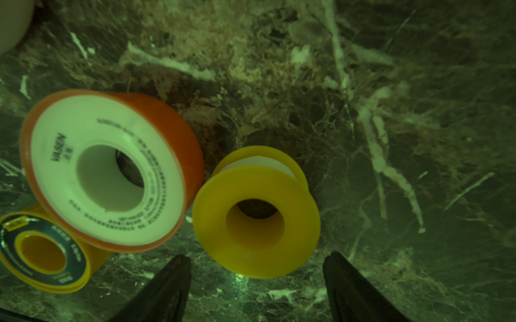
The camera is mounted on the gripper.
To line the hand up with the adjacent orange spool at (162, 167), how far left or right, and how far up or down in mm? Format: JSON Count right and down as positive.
{"right_mm": -41, "down_mm": -51}
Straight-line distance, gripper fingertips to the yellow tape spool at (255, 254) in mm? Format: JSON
{"result_mm": 11}
